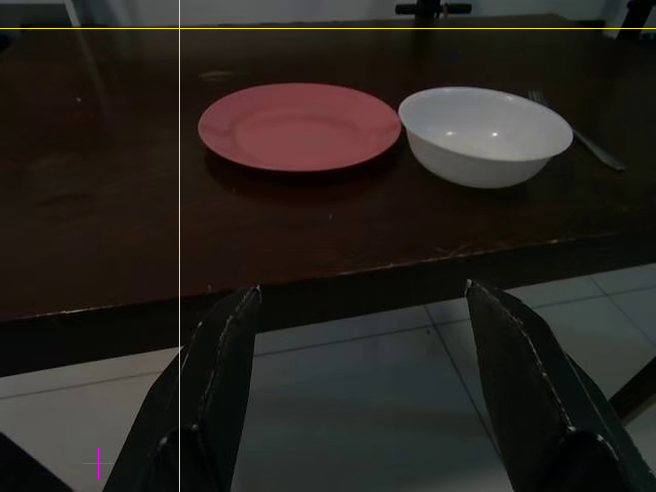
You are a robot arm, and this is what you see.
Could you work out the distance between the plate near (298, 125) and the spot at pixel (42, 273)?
Approximately 26.7 cm
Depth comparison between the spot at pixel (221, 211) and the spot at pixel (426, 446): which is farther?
The spot at pixel (426, 446)
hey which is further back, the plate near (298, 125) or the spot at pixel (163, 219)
The plate near (298, 125)
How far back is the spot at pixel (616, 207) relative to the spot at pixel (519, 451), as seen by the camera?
Approximately 25.7 cm
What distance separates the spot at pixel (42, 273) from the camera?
Approximately 26.2 cm
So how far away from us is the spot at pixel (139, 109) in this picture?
Approximately 46.5 cm
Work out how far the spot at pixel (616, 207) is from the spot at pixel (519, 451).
Approximately 32.8 cm
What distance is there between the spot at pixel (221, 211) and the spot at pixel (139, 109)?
Approximately 23.1 cm
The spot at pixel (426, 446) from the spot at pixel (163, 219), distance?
Approximately 75.7 cm
